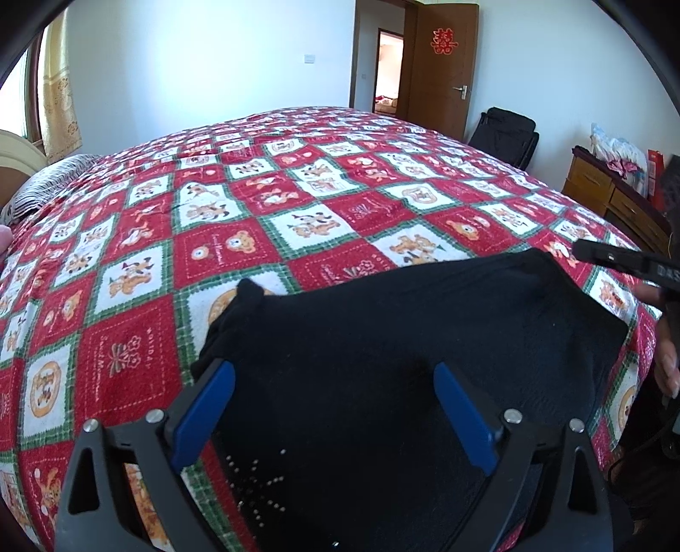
Pick the farther one: the spot at pixel x=352, y=351 or the spot at pixel x=124, y=256.
Answer: the spot at pixel x=124, y=256
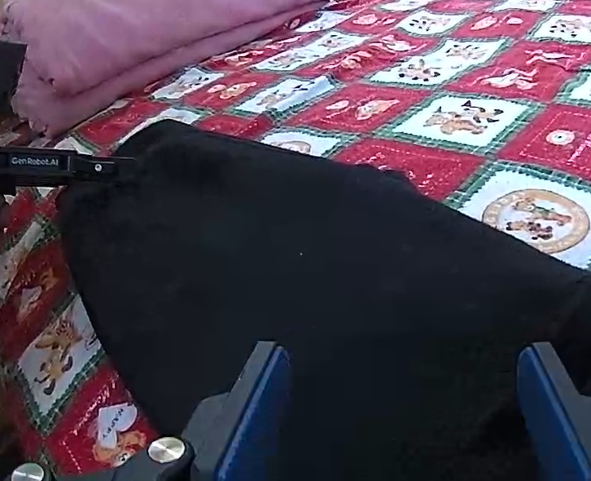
Pick the farther one: the folded pink blanket @ x=167, y=8 or the spot at pixel x=214, y=344.
Answer: the folded pink blanket @ x=167, y=8
